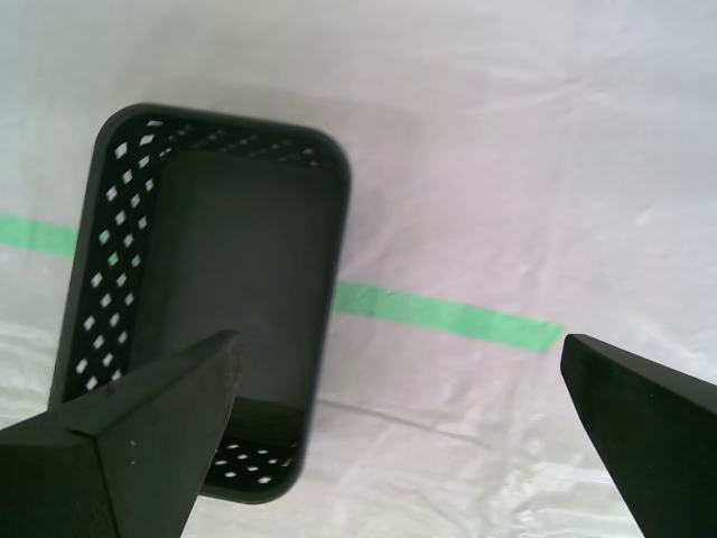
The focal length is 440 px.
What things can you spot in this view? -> Black basket, green tape, whitish sheet, gripper fingers
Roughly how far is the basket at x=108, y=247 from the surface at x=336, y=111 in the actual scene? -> They're about 6.2 inches apart.
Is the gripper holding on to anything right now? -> No, nothing between its fingers
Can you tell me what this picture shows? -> An empty black plastic basket with diamond-shaped holes sits on a whitish sheet across a strip of green tape, with two dark gripper fingers in the foreground.
